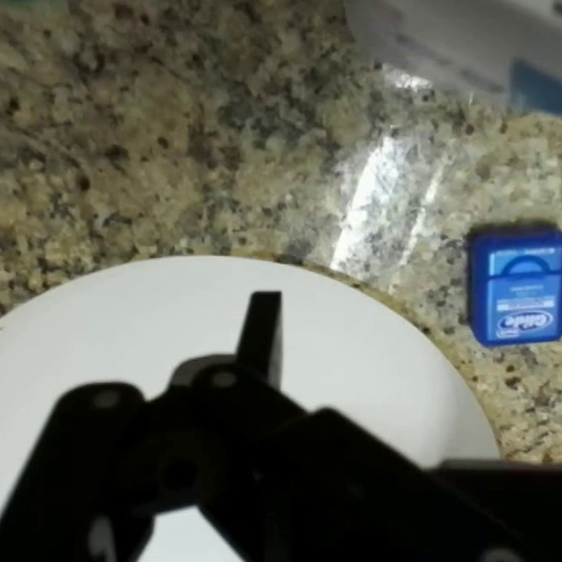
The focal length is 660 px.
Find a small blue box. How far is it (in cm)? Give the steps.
Position in the image: (518, 259)
Opposite edges: (519, 230), (519, 343)
Apparent span = 343 - 230 = 113 px
Real span ~ 5.1 cm
Distance = focal length * real span / apparent span = 660 * 5.1 / 113 = 29.8 cm
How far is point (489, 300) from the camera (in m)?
0.28
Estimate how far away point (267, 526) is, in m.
0.10
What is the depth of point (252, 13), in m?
0.26
